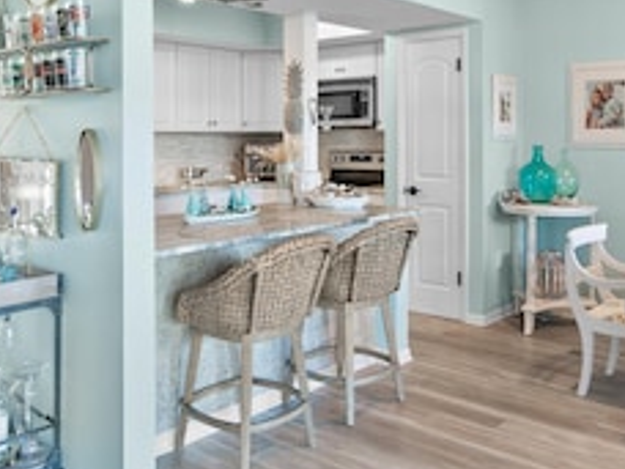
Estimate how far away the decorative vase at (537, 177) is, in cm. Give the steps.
Edges: (537, 144), (537, 203)
True span ≈ 40.8 cm
Span in the image = 203 - 144 = 59 px
Focal length ≈ 710 px
Distance from the camera = focal length × true span / span in the image = 710 × 40.8 / 59 = 491.0 cm
